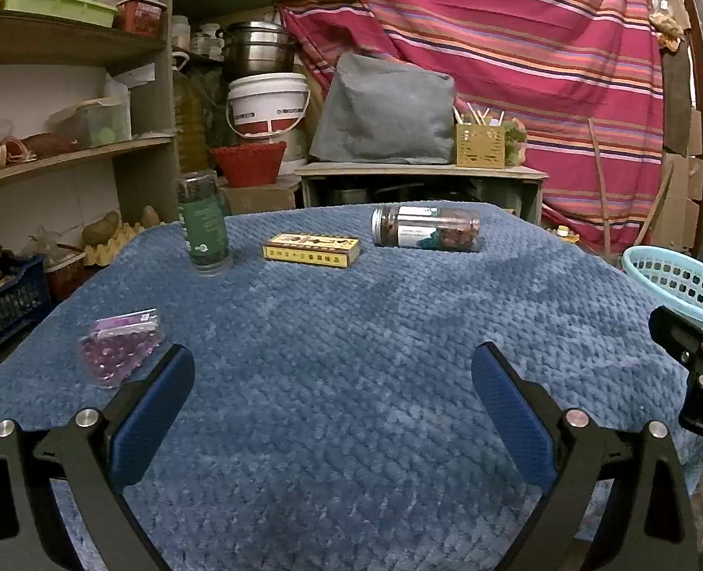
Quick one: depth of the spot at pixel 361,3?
Roughly 100.3 cm
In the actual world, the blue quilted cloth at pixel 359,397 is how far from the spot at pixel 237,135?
Roughly 113.8 cm
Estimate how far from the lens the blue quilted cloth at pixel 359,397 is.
Roughly 22.0 cm
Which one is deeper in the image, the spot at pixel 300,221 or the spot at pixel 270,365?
The spot at pixel 300,221
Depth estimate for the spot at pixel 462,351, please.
Roughly 25.5 cm
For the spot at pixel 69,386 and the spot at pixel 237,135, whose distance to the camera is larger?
The spot at pixel 237,135
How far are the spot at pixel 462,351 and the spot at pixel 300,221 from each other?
Roughly 39.7 cm
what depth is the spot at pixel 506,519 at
Roughly 12.8 cm
